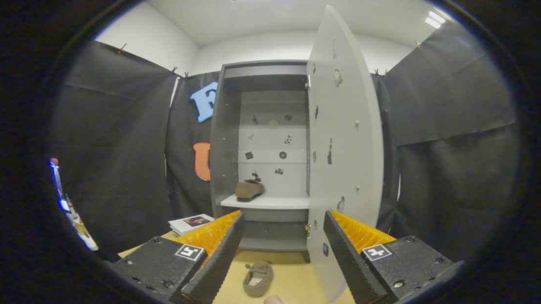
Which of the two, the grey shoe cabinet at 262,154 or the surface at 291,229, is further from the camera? The grey shoe cabinet at 262,154
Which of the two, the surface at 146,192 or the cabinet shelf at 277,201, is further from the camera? The surface at 146,192
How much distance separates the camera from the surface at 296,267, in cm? 47.6 centimetres
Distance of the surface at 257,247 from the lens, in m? 0.493 metres
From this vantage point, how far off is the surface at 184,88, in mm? 1153 millimetres
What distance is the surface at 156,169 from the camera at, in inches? 38.8 inches
